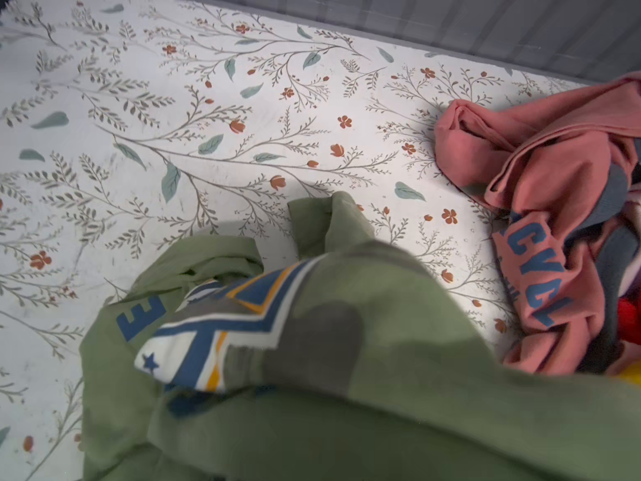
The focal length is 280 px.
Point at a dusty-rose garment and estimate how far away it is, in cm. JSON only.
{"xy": [529, 158], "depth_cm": 23.0}
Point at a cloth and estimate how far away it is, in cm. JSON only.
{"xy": [297, 392], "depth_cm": 7.7}
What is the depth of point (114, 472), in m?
0.147
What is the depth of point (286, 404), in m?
0.076
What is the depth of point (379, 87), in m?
0.328
